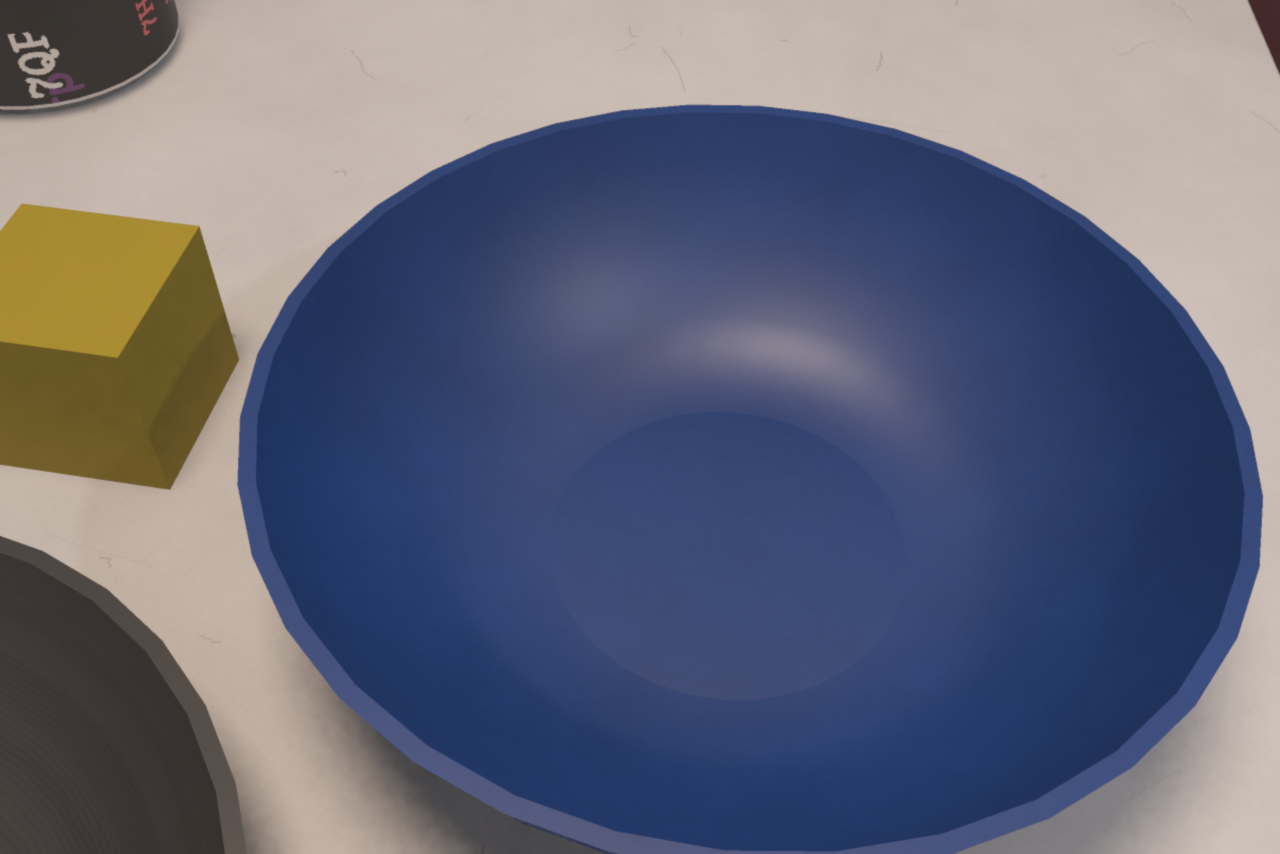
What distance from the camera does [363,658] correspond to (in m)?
0.209

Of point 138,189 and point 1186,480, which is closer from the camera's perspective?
point 1186,480

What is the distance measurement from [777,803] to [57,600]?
0.126 meters

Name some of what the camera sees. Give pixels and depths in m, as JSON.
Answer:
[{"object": "cube", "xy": [107, 344], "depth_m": 0.248}]

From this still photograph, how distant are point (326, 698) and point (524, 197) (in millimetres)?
114

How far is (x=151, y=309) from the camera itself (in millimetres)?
256

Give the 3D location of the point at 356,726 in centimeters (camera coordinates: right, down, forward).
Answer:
(-5.2, 5.5, 23.9)

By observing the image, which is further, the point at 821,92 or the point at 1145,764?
the point at 821,92

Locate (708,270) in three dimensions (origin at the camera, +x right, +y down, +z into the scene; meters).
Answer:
(0.016, -0.036, 0.297)

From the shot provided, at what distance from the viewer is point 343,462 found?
0.245 m

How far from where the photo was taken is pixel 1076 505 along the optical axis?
25.2 cm

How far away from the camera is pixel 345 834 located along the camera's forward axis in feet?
0.738

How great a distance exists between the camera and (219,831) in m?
0.190

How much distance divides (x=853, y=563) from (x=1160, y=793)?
6.9cm

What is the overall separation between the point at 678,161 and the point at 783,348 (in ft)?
0.159

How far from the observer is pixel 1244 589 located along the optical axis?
203mm

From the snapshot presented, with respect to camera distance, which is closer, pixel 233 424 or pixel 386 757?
pixel 386 757

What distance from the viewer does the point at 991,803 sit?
0.195m
